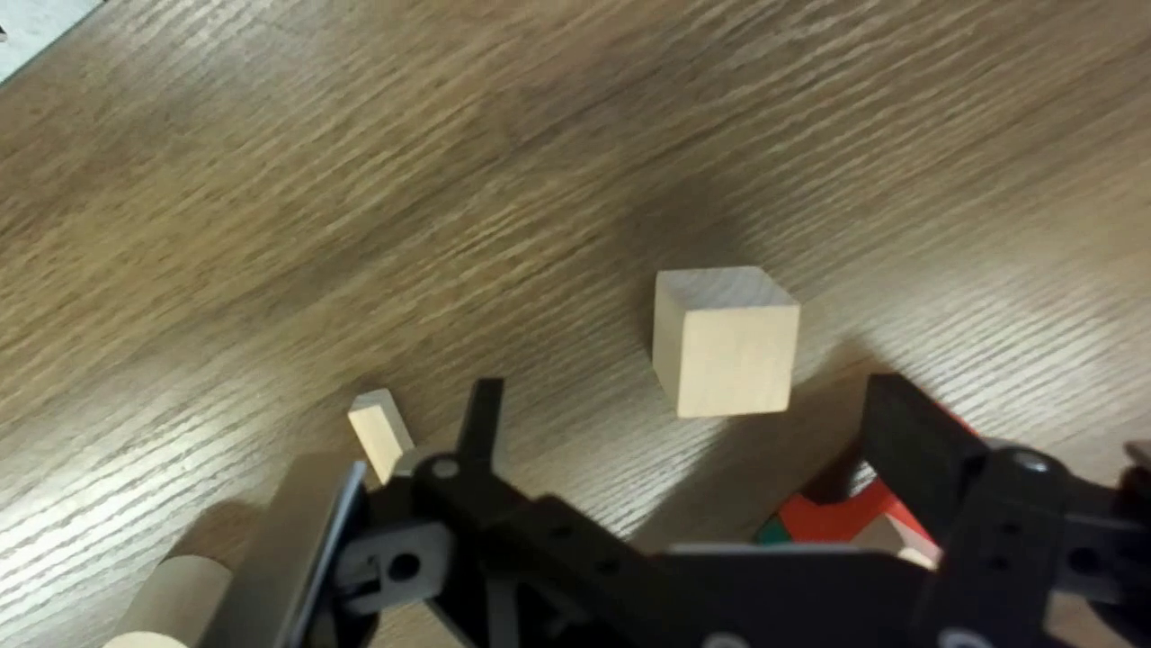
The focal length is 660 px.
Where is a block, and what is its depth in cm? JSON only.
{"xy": [737, 361], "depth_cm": 16.3}
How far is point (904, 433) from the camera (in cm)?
14.3
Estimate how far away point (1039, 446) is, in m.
0.218
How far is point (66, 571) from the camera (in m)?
0.213
